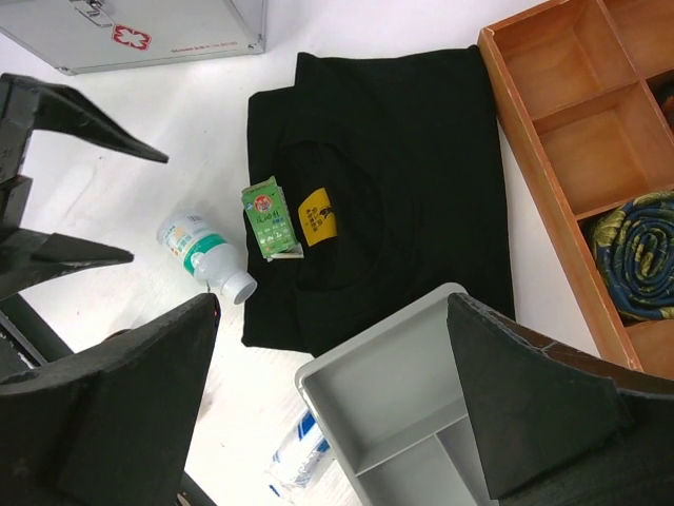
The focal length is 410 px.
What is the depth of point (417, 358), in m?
0.332
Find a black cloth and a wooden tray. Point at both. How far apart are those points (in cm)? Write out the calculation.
Black cloth: pixel (396, 136), depth: about 35.6 cm
Wooden tray: pixel (576, 65), depth: about 35.6 cm
Offset in the image plane: about 17.0 cm
Depth offset = 35.6 - 35.6 = 0.0 cm
Total distance = sqrt(offset in the image plane^2 + depth offset^2) = sqrt(17.0^2 + 0.0^2) = 17.0 cm
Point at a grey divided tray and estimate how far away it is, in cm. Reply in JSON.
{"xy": [384, 395], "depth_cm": 33.2}
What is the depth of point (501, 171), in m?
0.343
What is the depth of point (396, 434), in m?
0.323
